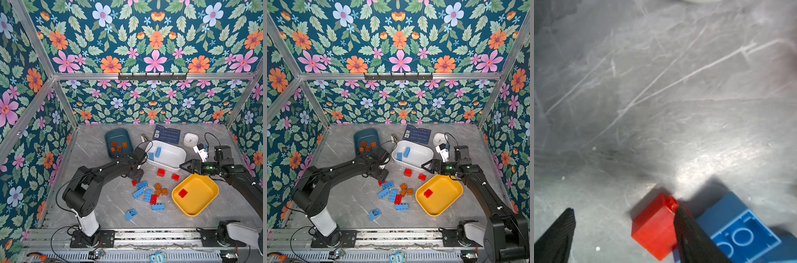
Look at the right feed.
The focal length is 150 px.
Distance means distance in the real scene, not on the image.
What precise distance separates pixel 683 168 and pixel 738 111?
0.179 ft

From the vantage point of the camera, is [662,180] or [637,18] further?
[662,180]

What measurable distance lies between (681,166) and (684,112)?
4.0 centimetres

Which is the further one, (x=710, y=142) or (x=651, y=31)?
(x=710, y=142)

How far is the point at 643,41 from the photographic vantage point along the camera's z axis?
102 millimetres

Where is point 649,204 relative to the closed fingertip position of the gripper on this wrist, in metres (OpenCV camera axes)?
(0.011, 0.007, 0.035)

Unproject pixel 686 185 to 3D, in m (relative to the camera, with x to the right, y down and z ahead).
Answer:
(0.015, 0.041, 0.126)

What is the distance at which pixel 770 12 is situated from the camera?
11.1cm

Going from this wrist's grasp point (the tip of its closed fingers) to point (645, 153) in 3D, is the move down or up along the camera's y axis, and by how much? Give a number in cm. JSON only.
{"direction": "up", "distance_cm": 3.5}

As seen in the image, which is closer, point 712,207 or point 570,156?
point 570,156

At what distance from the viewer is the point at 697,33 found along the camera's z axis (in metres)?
0.106

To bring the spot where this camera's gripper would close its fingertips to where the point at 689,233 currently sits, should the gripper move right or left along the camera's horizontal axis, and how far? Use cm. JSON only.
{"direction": "right", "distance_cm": 3.6}

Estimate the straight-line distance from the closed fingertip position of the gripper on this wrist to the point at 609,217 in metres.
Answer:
0.046

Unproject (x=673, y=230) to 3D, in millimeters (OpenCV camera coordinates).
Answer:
(5, 70, 115)

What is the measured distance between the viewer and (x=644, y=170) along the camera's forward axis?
0.391ft

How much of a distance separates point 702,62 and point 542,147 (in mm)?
140

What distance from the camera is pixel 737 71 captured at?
115 mm

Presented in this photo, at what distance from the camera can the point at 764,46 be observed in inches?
4.50

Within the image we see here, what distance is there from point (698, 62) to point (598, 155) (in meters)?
0.098

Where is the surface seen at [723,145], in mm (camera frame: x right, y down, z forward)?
(40, 10, 124)

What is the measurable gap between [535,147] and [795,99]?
0.197 metres

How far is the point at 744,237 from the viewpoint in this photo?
4.61 inches

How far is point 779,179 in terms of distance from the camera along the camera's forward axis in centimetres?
13.5

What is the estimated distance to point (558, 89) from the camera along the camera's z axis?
0.319ft

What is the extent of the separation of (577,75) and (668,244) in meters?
0.141
